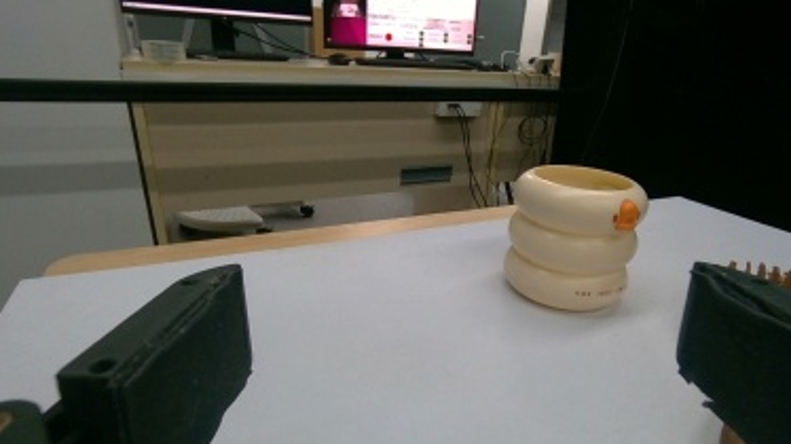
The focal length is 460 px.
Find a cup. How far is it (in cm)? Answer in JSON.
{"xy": [574, 237], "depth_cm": 34.2}
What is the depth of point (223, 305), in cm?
8.0
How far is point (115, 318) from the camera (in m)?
0.325
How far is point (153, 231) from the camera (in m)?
1.320
